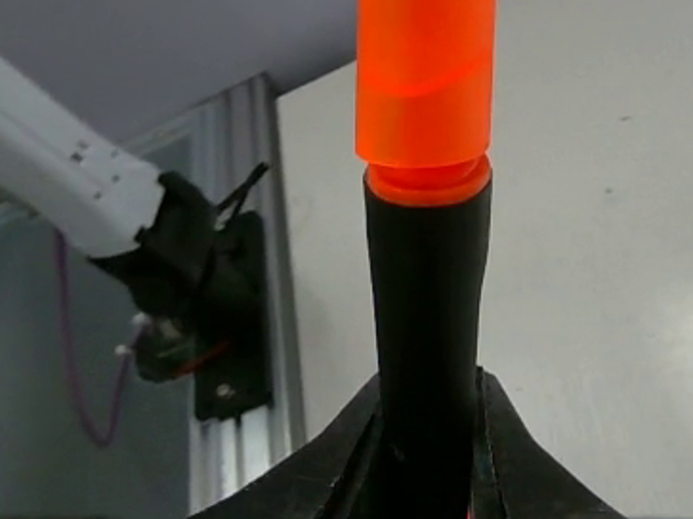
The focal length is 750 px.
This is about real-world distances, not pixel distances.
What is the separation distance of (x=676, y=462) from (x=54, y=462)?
1.716ft

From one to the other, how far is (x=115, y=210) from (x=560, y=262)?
0.312 meters

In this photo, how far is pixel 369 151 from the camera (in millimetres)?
90

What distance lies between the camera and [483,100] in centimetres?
8.9

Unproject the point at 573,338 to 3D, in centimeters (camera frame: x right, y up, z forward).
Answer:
(15.8, -5.5, 50.6)

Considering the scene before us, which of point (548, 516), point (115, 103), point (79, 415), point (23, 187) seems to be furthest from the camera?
point (115, 103)

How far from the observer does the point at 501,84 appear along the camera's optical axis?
67.0 cm

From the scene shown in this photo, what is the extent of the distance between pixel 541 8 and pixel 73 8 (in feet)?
1.470

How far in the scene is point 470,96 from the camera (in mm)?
87

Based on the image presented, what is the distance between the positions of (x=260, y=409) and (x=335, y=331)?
84mm

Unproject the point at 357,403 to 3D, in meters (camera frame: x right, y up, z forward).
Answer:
(0.002, -0.024, 0.123)

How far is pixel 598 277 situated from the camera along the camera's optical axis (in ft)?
1.708

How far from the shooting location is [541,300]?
534mm

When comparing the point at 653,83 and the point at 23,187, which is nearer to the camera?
the point at 23,187

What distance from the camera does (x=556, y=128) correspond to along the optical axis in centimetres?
61.3

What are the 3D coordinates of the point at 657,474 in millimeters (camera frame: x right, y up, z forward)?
(189, -131, 430)

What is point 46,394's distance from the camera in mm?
738

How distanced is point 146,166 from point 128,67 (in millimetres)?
317

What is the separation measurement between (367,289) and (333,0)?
33.1 centimetres

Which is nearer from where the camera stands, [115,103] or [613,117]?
[613,117]

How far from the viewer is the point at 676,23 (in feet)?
1.996

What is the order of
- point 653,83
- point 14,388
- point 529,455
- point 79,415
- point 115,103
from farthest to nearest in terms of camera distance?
point 115,103
point 14,388
point 79,415
point 653,83
point 529,455

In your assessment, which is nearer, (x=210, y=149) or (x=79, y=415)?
(x=79, y=415)
